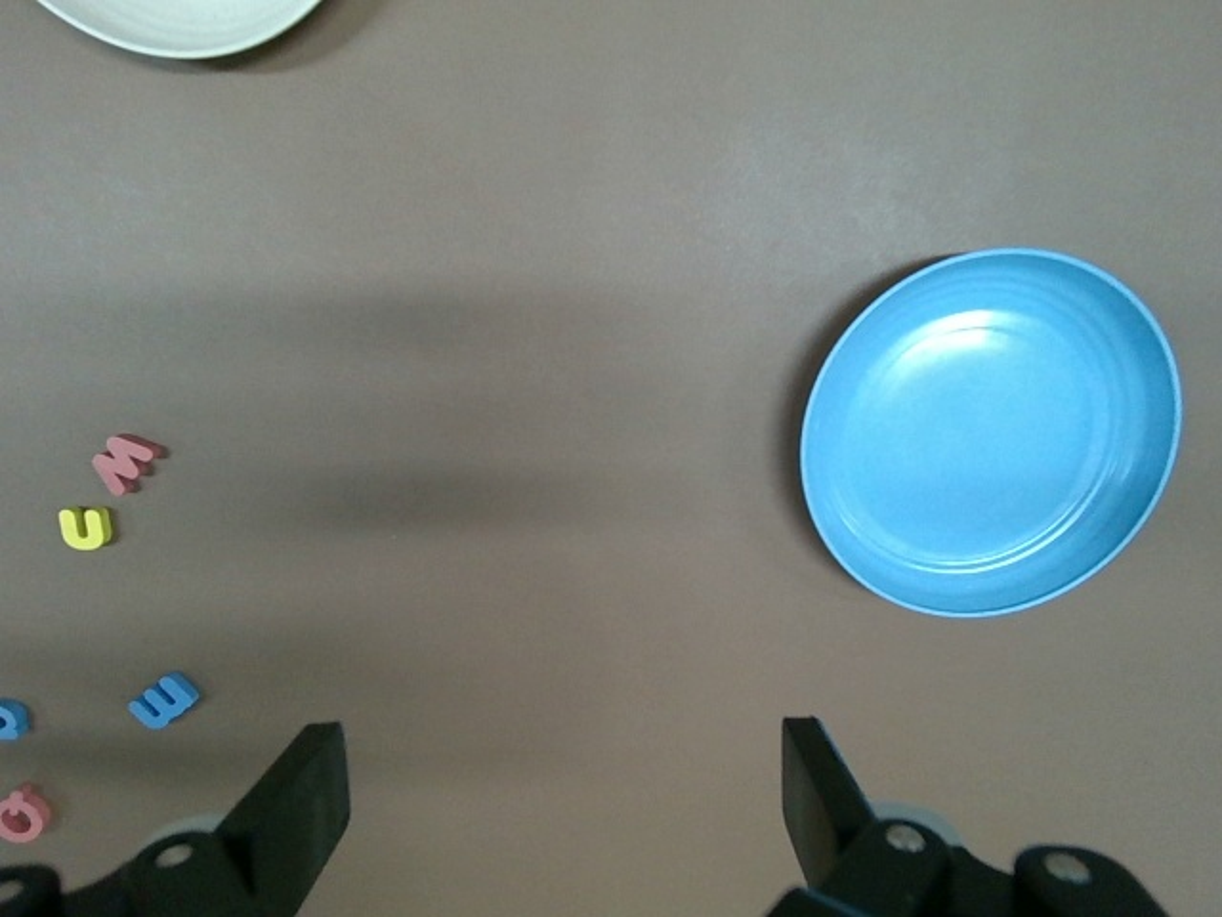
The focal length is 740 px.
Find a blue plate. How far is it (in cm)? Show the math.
Position in the image: (990, 430)
Opposite edges: (851, 572), (1130, 293)
Size in the image = √((1130 − 851)² + (572 − 293)²) = 395 px
Actual size ≈ 19.6 cm
Depth = focal length × actual size ÷ size in the image = 740 × 19.6 ÷ 395 = 36.7 cm
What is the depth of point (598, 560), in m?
0.428
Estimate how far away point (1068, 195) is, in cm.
37.6
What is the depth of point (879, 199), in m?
0.377
